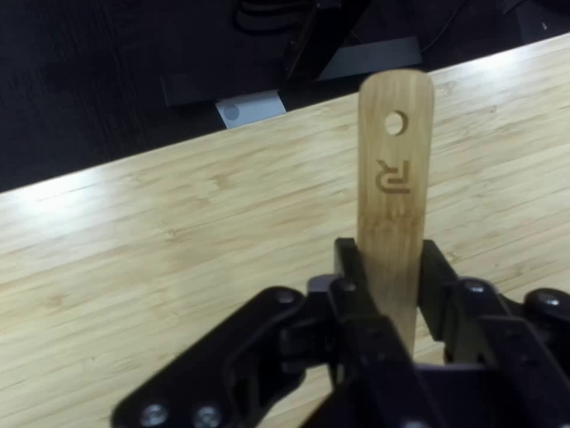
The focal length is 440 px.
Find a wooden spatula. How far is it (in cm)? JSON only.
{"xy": [396, 97], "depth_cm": 13.9}
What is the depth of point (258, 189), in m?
0.235
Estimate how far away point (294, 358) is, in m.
0.119
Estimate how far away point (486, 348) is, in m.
0.094
